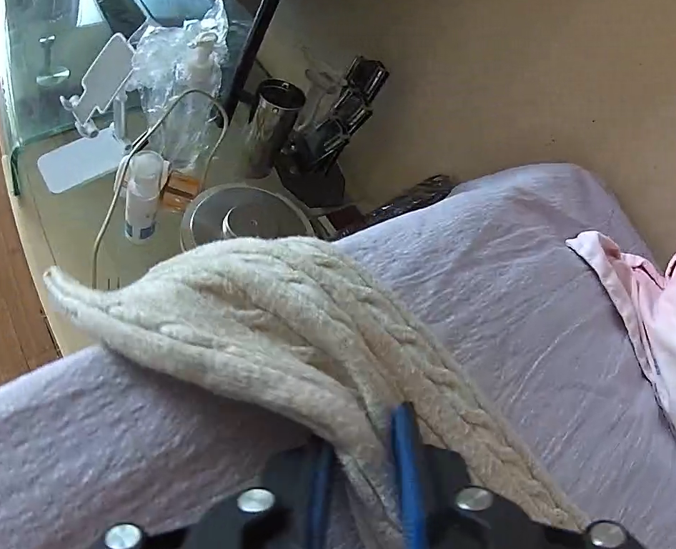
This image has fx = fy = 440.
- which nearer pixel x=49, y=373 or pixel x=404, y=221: Pixel x=49, y=373.
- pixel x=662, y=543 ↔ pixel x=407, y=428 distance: 19.1 centimeters.
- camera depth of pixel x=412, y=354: 14.0 centimeters.
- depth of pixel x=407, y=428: 10.7 centimeters.
